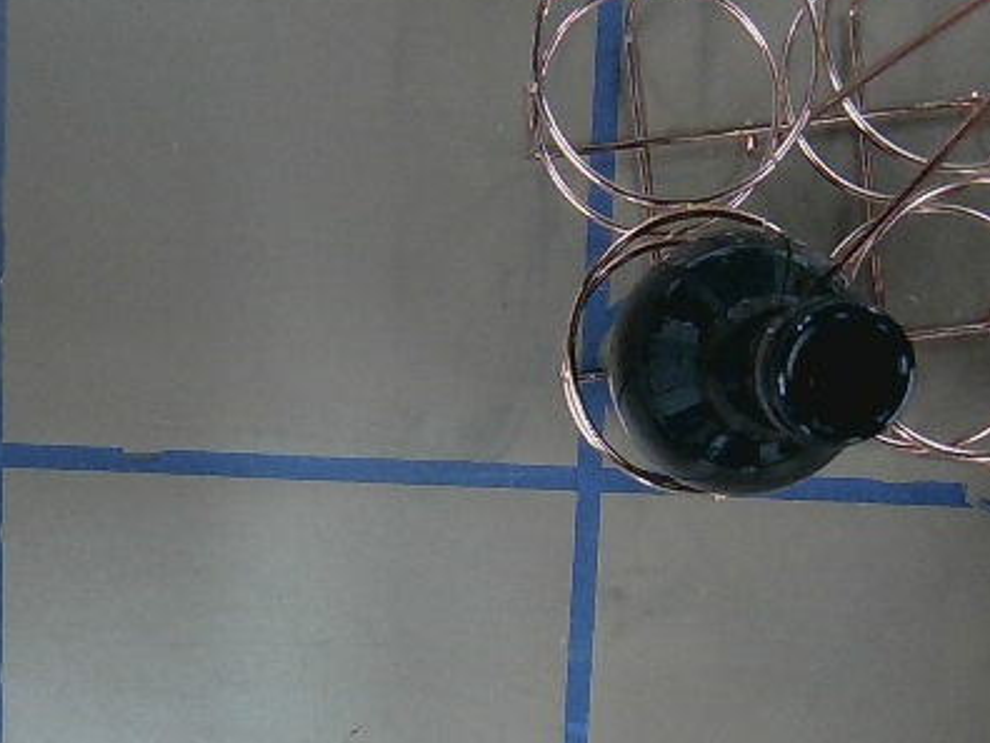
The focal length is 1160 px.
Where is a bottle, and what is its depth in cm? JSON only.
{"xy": [706, 318], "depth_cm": 29.5}
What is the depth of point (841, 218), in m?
0.459
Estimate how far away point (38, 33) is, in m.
0.453
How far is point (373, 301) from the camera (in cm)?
46.3
